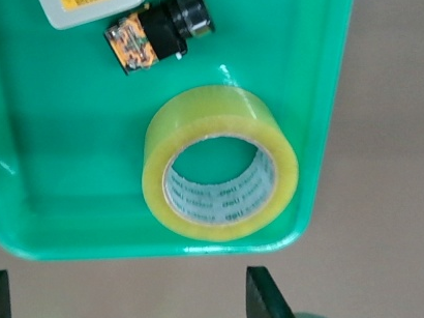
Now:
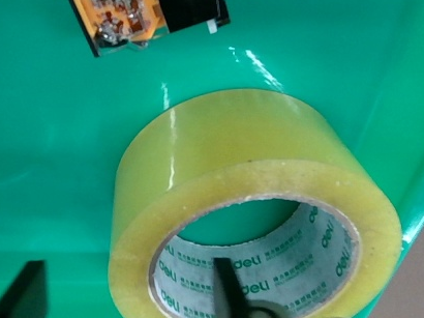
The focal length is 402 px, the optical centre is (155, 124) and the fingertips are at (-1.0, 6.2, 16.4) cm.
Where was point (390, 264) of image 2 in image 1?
[295, 172]
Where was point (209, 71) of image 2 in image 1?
[187, 78]
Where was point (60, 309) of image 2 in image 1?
[119, 229]
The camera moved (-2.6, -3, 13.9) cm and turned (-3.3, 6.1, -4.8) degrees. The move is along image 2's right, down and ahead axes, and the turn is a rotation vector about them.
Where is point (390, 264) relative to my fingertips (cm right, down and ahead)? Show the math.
In image 1: (295, 172)
Lens distortion: small
With the camera's turn undone = (295, 172) rotated by (3.3, -6.1, 4.8) degrees = (245, 157)
Disparity in x = 245 - 390 = -145 px
Pixels from centre = 245 - 155 = 90 px
Depth = (focal length × move right - pixels from centre × move ahead) / disparity = (402 × (-2.6) - 90 × 13.9) / (-145) = (-1045.2 - 1251) / (-145) = -2296.2 / (-145) = 15.8 cm
Right of the camera = (x - centre x) × depth / focal length = (390 - 155) × 15.8 / 402 = 9.2 cm
Down from the camera = (y - centre y) × depth / focal length = (264 - 124) × 15.8 / 402 = 5.5 cm
From the fingertips = (right, down, depth) - fingertips = (9.2, 5.5, 15.8) - (-1.0, 6.2, 16.4) = (10.2, -0.7, -0.6) cm
Would closing now pinch that exact spot? no
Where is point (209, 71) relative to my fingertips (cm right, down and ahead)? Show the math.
In image 1: (187, 78)
Lens distortion: small
With the camera's turn undone = (187, 78) rotated by (3.3, -6.1, 4.8) degrees = (149, 56)
Disparity in x = 149 - 209 = -60 px
Pixels from centre = 149 - 155 = -6 px
Depth = (focal length × move right - pixels from centre × move ahead) / disparity = (402 × (-2.6) - (-6) × 13.9) / (-60) = (-1045.2 - (-83.4)) / (-60) = -961.8 / (-60) = 16.0 cm
Right of the camera = (x - centre x) × depth / focal length = (209 - 155) × 16.0 / 402 = 2.1 cm
Down from the camera = (y - centre y) × depth / focal length = (71 - 124) × 16.0 / 402 = -2.1 cm
From the fingertips = (right, down, depth) - fingertips = (2.1, -2.1, 16.0) - (-1.0, 6.2, 16.4) = (3.1, -8.3, -0.4) cm
Would closing now pinch that exact spot? no
